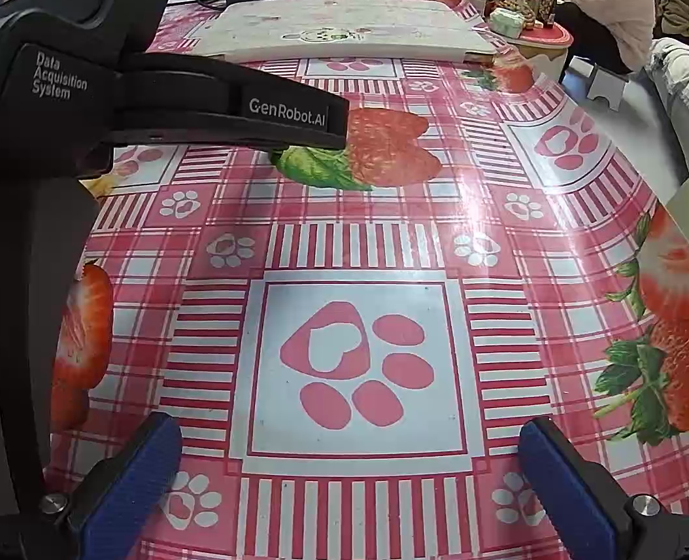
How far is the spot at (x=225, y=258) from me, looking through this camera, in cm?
15.0 cm
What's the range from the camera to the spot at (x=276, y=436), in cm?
11.0 cm
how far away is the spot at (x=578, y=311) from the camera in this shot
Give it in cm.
13.3 cm
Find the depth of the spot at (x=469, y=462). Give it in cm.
10.3 cm
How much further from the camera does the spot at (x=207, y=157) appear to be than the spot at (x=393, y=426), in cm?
8.0 cm
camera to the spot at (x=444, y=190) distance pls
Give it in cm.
17.5 cm
